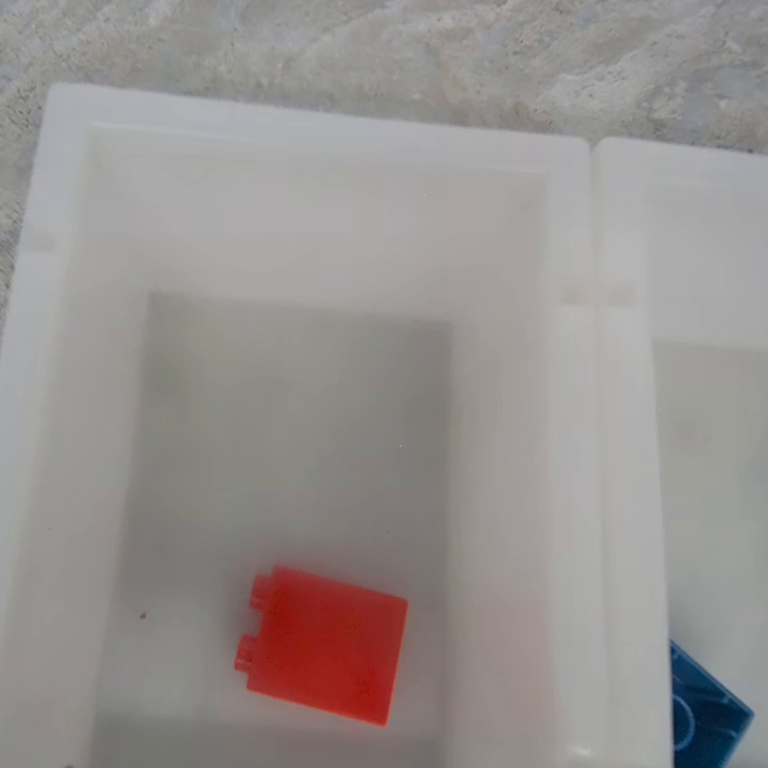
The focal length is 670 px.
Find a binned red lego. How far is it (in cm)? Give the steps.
Position in the image: (322, 653)
Endpoints: (259, 627), (396, 663)
Size in pixels = √((396 - 259)² + (663 - 627)²) = 142 px
Actual size ≈ 3.8 cm
Depth = focal length · actual size / size in pixels = 670 · 3.8 / 142 = 17.9 cm
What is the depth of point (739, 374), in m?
0.220
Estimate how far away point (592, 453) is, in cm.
13.3
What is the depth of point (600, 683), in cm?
12.4
